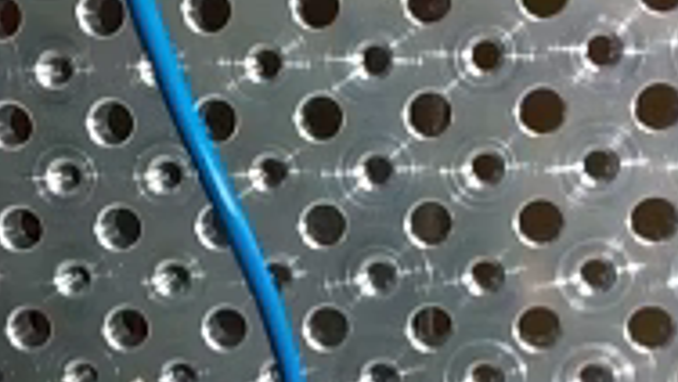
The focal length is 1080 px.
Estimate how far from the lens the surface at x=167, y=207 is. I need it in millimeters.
Its depth is about 208mm.
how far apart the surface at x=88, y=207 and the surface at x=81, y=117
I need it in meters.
Approximately 0.017m.
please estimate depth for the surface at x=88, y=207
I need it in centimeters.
Roughly 21.0cm.
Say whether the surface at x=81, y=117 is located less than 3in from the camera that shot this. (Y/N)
N
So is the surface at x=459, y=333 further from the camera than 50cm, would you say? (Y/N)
N
